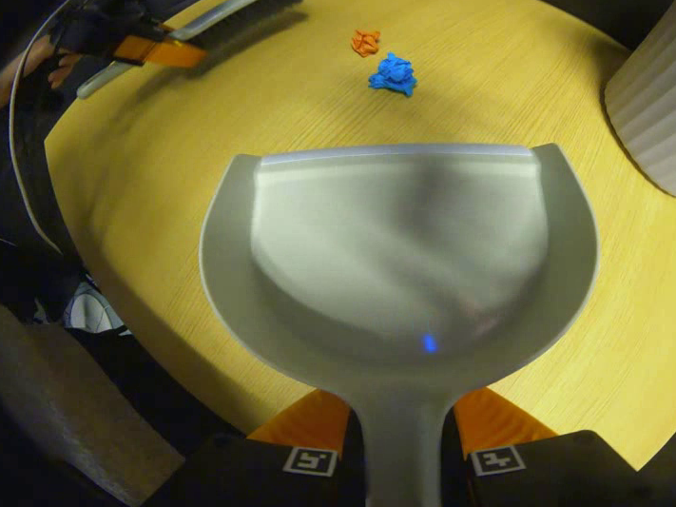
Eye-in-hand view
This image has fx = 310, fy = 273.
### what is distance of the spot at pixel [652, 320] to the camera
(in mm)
152 millimeters.

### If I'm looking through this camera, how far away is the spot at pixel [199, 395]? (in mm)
222 millimeters.

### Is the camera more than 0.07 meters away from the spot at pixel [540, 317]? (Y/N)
Y.

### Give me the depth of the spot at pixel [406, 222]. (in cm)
16.9 centimeters.

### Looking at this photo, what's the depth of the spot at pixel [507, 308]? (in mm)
140 millimeters.

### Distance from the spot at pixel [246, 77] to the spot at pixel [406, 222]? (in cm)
26.8 centimeters.

